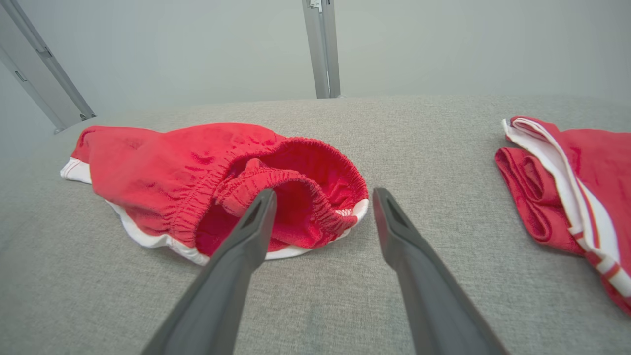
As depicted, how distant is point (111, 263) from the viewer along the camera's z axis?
0.637 feet

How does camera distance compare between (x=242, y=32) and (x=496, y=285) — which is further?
(x=242, y=32)

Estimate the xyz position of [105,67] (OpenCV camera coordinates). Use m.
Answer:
(-0.687, -0.362, 0.766)

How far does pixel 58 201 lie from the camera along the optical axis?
10.60 inches

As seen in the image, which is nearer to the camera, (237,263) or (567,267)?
(237,263)

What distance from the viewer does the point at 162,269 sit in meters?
0.182

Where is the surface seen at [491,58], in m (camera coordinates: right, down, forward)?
(0.386, -0.260, 0.517)

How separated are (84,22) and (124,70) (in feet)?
0.533

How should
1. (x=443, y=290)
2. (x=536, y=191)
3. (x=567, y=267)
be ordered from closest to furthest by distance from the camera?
1. (x=443, y=290)
2. (x=567, y=267)
3. (x=536, y=191)

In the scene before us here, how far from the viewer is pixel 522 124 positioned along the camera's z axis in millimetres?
209

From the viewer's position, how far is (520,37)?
1.563 feet

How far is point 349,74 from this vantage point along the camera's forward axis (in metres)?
0.633

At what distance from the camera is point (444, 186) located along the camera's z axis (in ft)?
0.664

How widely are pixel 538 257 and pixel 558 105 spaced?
0.242 m

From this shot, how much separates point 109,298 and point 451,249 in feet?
0.810

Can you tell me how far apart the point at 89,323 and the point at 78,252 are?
7.9 cm

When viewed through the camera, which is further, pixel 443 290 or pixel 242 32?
pixel 242 32

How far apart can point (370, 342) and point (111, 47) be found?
1007 mm

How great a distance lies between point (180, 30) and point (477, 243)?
2.635ft

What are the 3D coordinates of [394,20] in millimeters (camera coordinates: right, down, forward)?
(174, -344, 522)

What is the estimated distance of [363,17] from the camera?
53.5 centimetres

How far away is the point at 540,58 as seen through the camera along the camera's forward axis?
1.600 ft

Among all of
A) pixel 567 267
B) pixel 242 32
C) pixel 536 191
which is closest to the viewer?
pixel 567 267
